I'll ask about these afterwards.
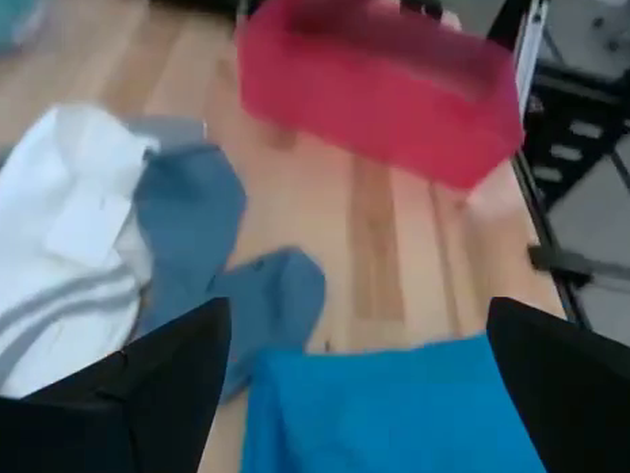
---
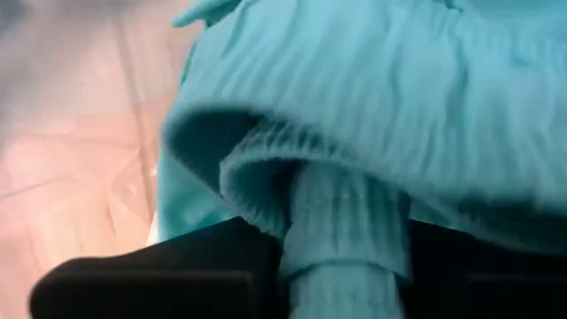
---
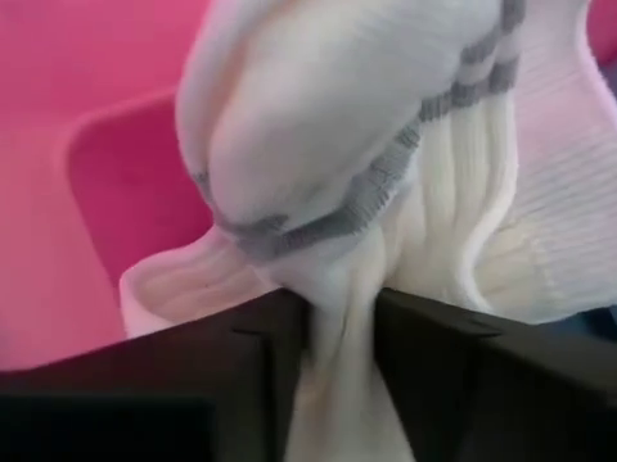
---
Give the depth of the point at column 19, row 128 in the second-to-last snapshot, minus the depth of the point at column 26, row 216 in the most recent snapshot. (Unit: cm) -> 4.1 centimetres.
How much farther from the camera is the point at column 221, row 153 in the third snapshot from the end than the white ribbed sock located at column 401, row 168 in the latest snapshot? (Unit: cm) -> 25.1 centimetres.
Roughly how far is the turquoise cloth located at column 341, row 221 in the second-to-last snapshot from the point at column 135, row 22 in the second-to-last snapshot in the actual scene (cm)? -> 13.9 centimetres.
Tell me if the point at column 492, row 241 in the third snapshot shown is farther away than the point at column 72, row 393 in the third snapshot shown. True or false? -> True.
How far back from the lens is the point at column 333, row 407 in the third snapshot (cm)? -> 10.0 centimetres.
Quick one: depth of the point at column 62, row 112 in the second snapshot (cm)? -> 15.1 centimetres.
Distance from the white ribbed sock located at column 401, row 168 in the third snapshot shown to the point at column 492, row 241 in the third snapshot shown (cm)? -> 3.1 centimetres.
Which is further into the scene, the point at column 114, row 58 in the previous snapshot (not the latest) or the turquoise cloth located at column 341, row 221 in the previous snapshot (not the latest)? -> The point at column 114, row 58 in the previous snapshot (not the latest).
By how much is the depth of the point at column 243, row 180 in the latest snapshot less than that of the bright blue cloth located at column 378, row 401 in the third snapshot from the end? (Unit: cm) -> 16.3 centimetres.
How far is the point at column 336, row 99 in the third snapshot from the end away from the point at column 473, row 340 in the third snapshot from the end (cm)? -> 22.5 centimetres.
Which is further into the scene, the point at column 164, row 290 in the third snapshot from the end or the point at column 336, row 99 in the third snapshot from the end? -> The point at column 336, row 99 in the third snapshot from the end.
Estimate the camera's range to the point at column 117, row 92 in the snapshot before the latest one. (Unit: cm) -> 14.8 centimetres.
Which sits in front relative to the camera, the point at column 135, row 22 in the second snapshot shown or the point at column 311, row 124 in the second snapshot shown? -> The point at column 311, row 124 in the second snapshot shown.
